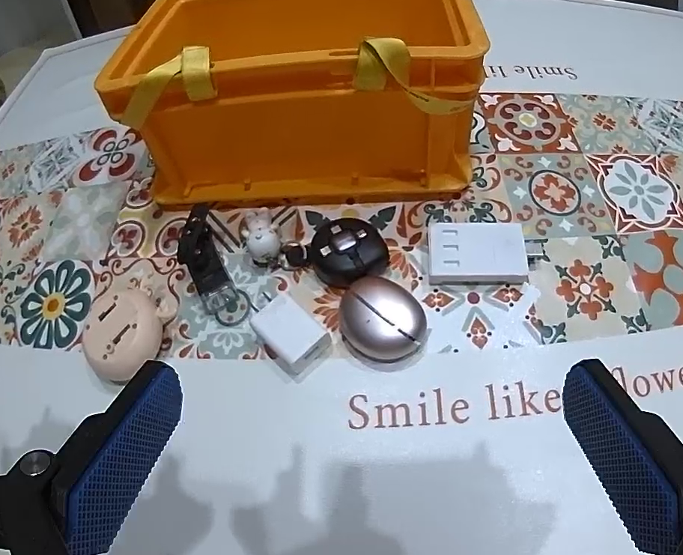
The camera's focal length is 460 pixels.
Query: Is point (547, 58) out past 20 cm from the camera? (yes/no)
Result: yes
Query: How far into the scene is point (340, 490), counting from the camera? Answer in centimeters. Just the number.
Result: 27.5
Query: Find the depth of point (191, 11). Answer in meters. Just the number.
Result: 0.400
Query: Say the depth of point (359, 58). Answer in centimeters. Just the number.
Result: 26.6
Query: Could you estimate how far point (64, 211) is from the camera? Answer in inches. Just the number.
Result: 17.0
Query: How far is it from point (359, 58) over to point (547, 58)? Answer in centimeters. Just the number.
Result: 36.0
